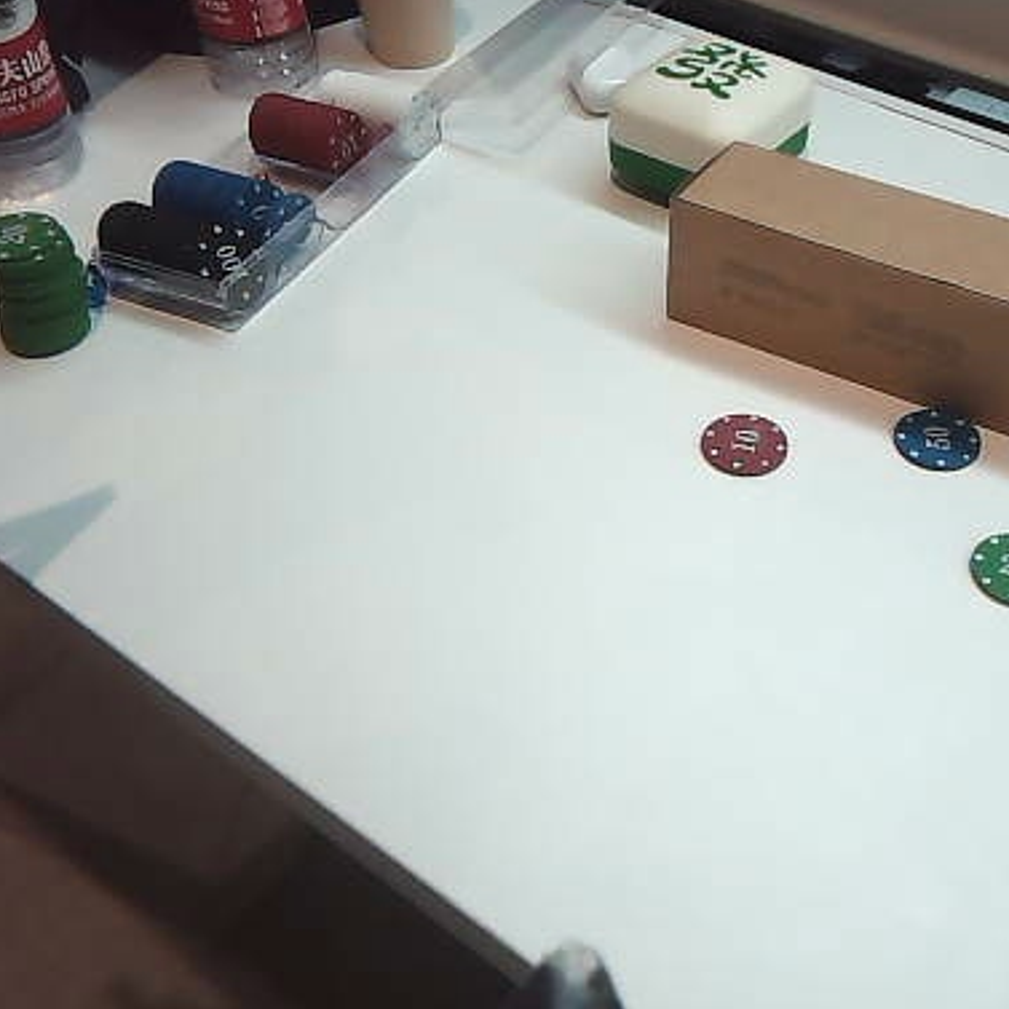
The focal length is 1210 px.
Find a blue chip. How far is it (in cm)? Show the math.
Position in the image: (940, 440)
Edges: (895, 438), (978, 438)
Span in pixels = 978 - 895 = 83 px
Real span ≈ 3.7 cm
Depth = focal length * real span / span in pixels = 1210 * 3.7 / 83 = 53.9 cm
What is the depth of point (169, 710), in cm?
44.1
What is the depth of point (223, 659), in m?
0.45
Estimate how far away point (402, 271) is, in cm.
62.4
